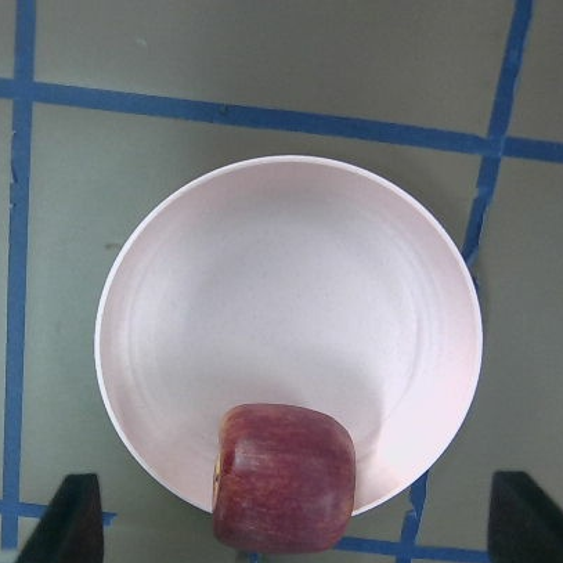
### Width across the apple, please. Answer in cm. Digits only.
6.8

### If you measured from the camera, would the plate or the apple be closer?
apple

